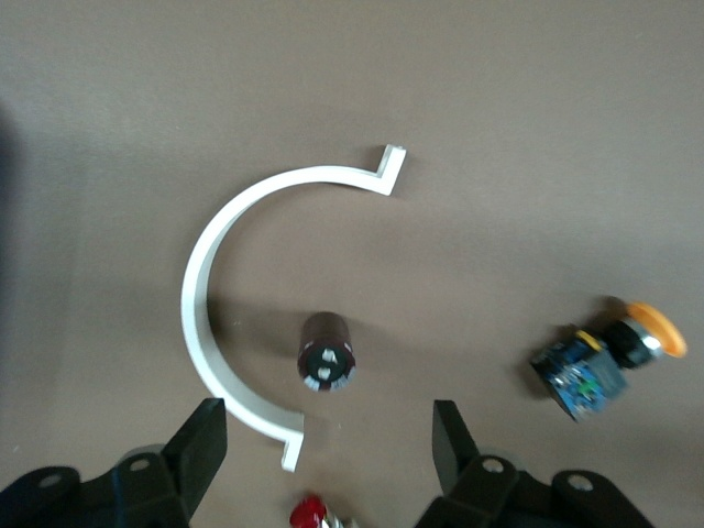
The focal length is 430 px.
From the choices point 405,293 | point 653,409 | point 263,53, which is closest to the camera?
point 263,53

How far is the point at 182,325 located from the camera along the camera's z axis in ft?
0.840

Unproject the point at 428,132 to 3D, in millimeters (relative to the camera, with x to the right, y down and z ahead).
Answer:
(42, -78, 245)

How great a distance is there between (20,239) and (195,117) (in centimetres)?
12.2

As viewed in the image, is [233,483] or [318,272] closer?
[318,272]

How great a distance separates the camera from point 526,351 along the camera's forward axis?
27.6 centimetres

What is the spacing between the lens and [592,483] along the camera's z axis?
3.89 inches

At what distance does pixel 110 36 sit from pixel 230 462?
0.259 m

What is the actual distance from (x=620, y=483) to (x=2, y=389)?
41.3 cm

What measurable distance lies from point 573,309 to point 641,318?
0.038 meters

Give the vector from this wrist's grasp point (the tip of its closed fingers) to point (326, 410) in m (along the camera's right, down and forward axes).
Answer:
(-0.009, 0.029, 0.109)

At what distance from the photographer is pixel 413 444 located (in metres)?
0.283

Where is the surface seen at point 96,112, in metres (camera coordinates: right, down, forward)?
(-0.141, -0.085, 0.230)

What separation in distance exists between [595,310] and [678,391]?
89 millimetres

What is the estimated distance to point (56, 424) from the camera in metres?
0.263

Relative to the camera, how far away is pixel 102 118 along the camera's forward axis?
23.1cm

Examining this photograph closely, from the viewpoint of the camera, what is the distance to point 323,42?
0.231m

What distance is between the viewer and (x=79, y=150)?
23.3cm

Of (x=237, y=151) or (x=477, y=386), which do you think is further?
(x=477, y=386)

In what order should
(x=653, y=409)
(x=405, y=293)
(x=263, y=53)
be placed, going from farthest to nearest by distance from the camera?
(x=653, y=409)
(x=405, y=293)
(x=263, y=53)

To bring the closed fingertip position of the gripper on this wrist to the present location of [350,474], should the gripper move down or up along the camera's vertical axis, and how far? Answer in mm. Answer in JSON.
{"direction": "down", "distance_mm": 75}

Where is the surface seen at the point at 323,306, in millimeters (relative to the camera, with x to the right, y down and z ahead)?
(-19, 23, 260)

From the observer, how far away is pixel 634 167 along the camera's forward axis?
0.845 ft

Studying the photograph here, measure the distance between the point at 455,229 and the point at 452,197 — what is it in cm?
1.9

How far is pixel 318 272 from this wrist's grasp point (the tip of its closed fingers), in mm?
110

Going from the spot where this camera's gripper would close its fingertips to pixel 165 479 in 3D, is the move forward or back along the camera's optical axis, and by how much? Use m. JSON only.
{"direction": "back", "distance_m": 0.061}

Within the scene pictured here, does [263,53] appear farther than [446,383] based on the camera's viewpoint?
No
